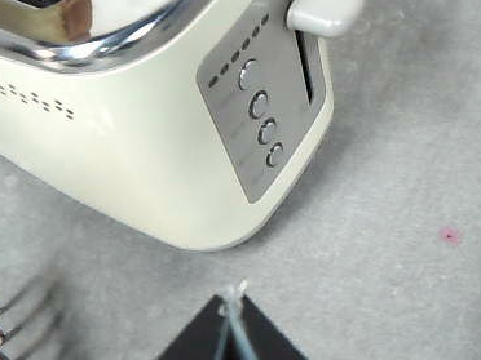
the toaster or the button near (260, 101) closer to fingers
Answer:
toaster
